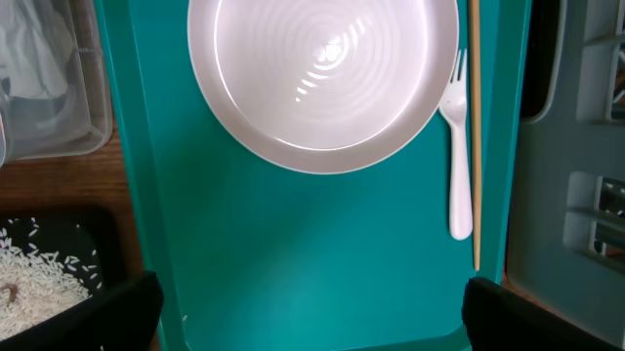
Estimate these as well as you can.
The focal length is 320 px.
What's the z-distance of the surface at column 235, row 92 from the camera? In centimetres, please. Round it. Answer: 23 cm.
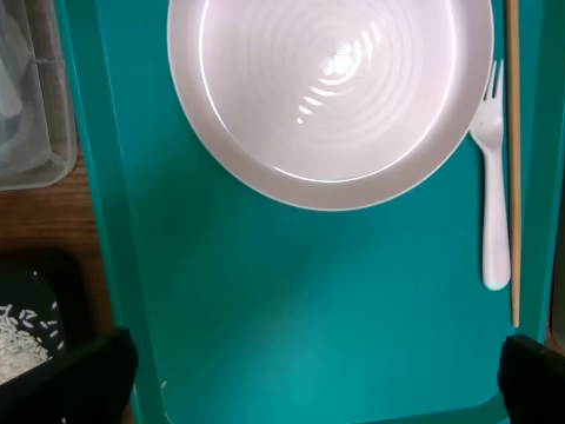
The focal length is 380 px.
What's the z-distance of the surface at column 250, row 204 from the camera? In centimetres, please. Round it. Answer: 26 cm.
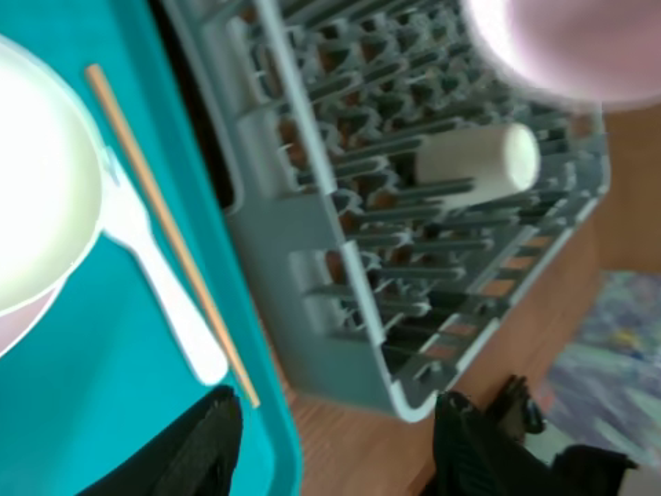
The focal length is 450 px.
What's the z-distance of the surface at column 72, row 32 from the camera? In centimetres, please. Round it. Answer: 25 cm.
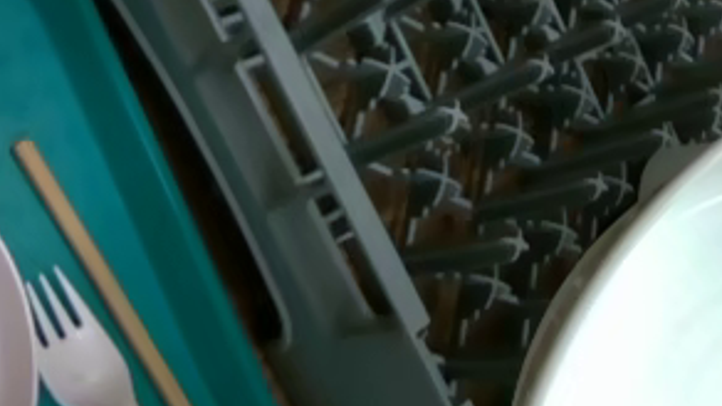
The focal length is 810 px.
What's the z-distance of the surface at column 310, row 6 from the camera? In centimetres, please. Round it. Answer: 35 cm.
